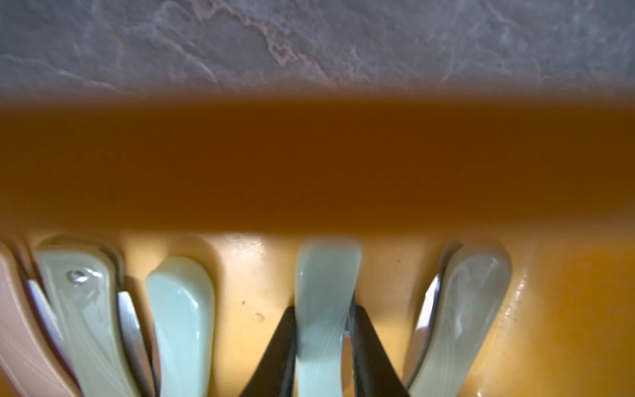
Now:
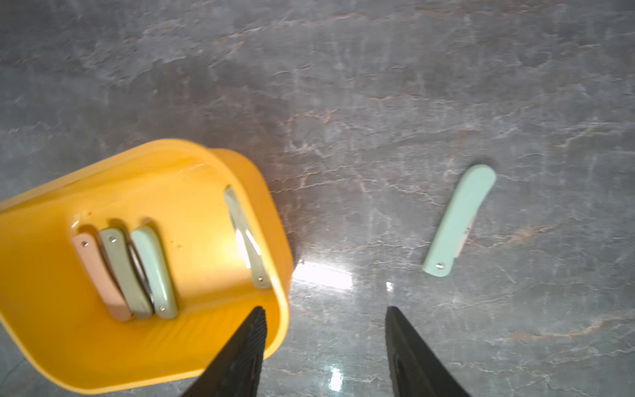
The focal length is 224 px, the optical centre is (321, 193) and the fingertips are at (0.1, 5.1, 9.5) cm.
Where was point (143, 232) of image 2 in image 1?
[183, 278]
